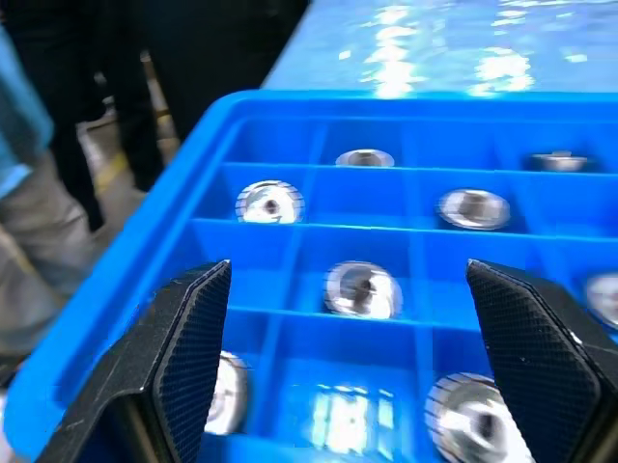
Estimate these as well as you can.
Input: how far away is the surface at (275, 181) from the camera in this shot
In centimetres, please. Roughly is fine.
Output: 21
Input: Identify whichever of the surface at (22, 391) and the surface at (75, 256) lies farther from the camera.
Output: surface at (75, 256)
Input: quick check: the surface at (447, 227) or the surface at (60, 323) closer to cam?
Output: surface at (60, 323)
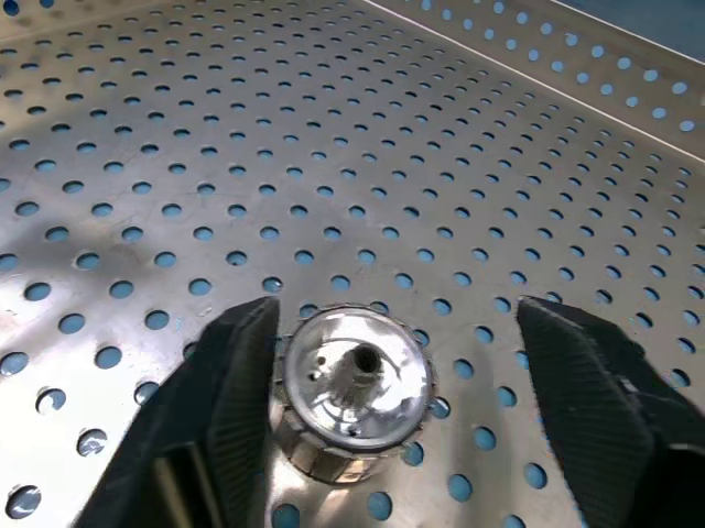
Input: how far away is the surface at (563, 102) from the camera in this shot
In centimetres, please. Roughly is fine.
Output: 24
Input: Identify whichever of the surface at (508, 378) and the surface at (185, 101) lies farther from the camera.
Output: surface at (185, 101)
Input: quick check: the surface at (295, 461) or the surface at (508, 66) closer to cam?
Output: surface at (295, 461)
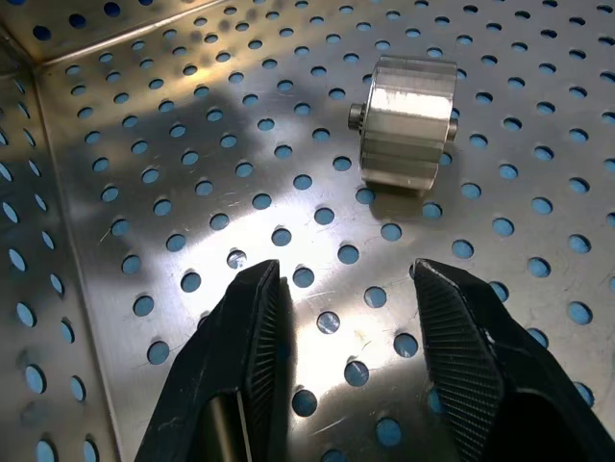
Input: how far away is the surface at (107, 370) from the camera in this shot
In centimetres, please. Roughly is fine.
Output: 10
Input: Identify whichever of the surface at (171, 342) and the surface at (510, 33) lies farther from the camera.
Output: surface at (510, 33)
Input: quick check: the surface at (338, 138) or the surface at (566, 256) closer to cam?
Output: surface at (566, 256)
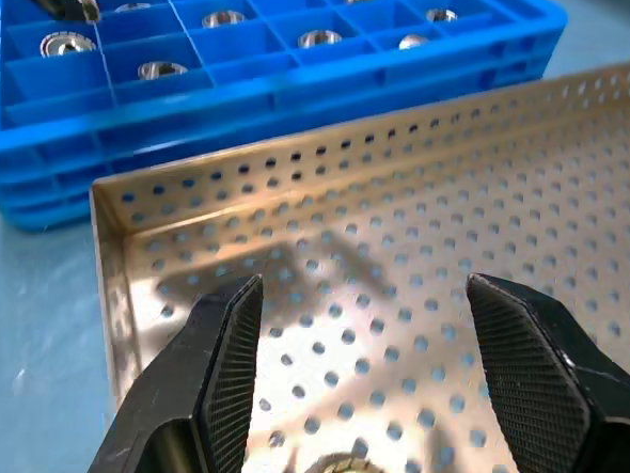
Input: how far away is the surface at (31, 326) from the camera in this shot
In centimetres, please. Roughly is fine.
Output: 19
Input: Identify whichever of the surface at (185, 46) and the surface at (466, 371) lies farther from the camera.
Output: surface at (185, 46)
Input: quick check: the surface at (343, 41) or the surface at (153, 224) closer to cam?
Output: surface at (153, 224)
